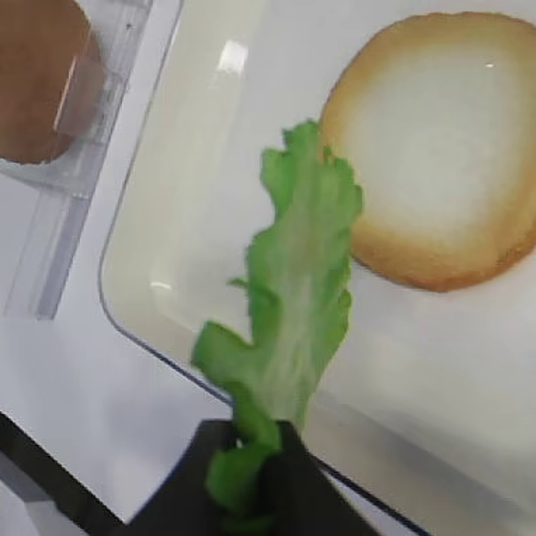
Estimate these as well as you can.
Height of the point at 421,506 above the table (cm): 1.7
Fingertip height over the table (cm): 14.6
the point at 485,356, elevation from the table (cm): 0.0
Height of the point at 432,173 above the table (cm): 1.9
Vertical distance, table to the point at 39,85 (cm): 4.1
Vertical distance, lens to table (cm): 24.5
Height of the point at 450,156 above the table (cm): 1.9
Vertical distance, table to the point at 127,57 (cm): 0.0
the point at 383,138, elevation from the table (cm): 2.0
